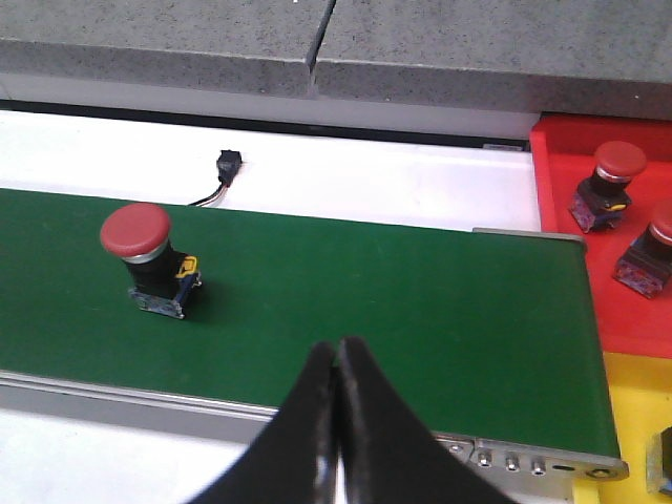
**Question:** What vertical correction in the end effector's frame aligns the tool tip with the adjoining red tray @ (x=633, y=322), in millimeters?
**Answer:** 126 mm down

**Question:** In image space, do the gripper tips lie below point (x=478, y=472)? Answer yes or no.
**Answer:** No

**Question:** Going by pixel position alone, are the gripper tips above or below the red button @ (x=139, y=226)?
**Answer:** Below

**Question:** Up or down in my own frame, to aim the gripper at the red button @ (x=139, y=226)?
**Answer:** Down

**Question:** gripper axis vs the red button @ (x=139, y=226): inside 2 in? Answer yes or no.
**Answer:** No

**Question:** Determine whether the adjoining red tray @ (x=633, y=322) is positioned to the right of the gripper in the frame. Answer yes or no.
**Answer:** Yes

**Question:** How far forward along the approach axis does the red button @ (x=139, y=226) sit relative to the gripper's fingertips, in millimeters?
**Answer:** Approximately 177 mm

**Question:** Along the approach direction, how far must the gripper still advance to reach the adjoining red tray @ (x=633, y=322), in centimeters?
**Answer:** Approximately 25.1 cm

